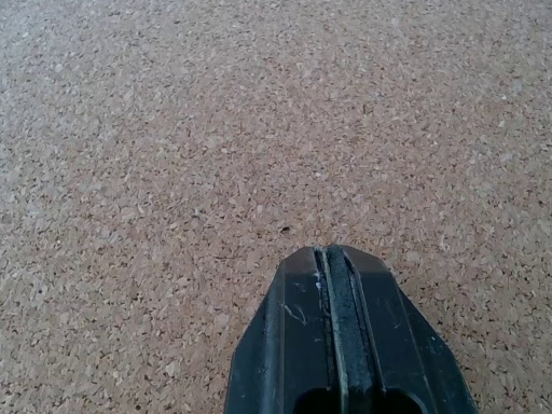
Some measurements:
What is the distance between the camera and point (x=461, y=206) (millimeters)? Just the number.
120
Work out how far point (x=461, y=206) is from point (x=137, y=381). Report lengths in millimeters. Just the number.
98
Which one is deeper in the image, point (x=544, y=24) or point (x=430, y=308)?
point (x=544, y=24)
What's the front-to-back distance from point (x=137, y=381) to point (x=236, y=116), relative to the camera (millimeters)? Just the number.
47
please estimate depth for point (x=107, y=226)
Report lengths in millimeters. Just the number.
122
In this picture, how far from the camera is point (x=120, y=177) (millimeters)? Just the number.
132
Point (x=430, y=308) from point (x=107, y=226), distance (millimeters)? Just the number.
91
